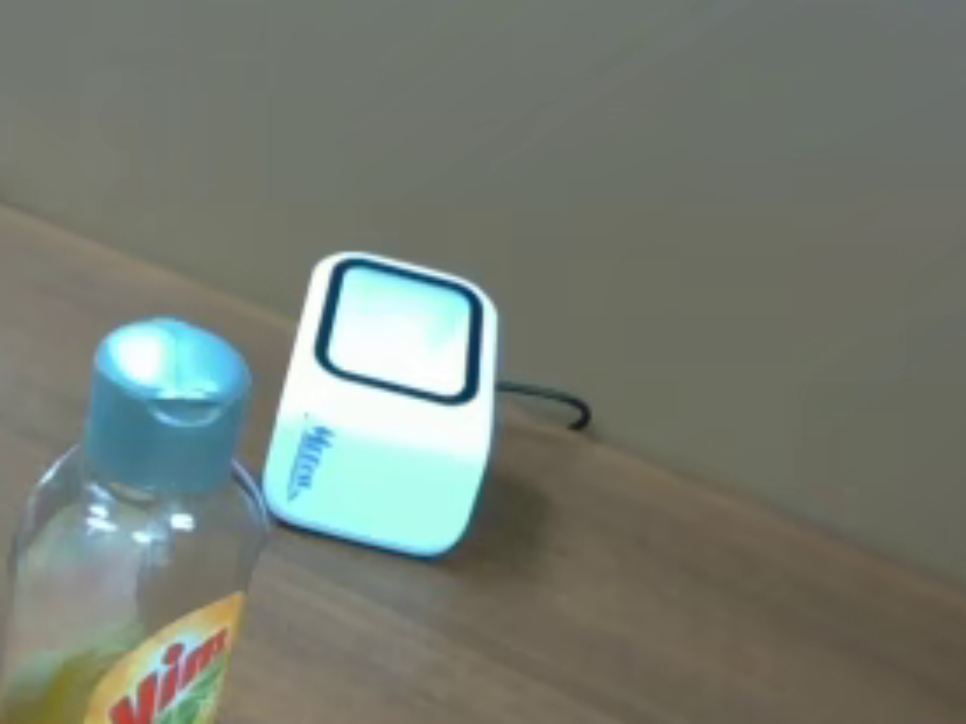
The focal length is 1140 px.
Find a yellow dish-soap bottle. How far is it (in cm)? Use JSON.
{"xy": [145, 512], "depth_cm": 22.6}
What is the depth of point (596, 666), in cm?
44.4
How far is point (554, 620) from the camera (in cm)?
46.7
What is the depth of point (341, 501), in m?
0.47
